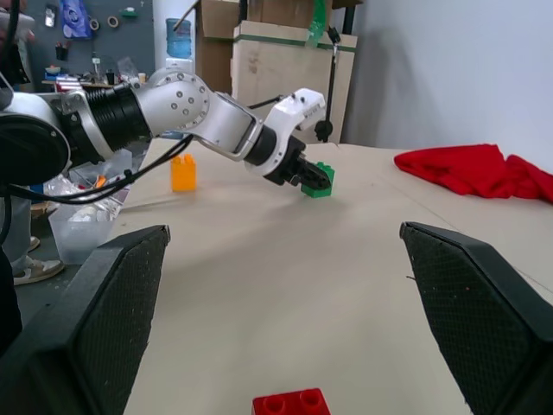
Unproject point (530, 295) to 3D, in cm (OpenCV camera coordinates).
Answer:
(4.9, 1.7, 6.3)

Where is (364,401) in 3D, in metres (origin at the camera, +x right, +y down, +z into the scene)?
(0.052, 0.106, 0.185)

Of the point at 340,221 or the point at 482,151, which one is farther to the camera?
the point at 482,151

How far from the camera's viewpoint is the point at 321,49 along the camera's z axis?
1.166 meters

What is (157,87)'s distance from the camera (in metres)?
0.314

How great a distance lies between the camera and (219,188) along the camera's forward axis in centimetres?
47.8

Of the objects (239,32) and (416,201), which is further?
(239,32)

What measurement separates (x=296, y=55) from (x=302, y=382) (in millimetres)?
1150

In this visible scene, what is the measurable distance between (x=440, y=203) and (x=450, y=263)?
469mm

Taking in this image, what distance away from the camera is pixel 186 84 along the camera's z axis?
31.9 cm

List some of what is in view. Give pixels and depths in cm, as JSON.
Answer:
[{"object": "orange-yellow cube", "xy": [183, 171], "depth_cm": 45.1}]

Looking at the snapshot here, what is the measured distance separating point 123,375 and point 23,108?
0.927ft

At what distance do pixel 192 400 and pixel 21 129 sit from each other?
235 mm

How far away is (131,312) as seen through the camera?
75 millimetres

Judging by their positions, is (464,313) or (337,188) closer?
(464,313)

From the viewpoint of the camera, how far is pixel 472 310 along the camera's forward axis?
0.071m

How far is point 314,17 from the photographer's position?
1.055m

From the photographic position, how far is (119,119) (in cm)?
30.8
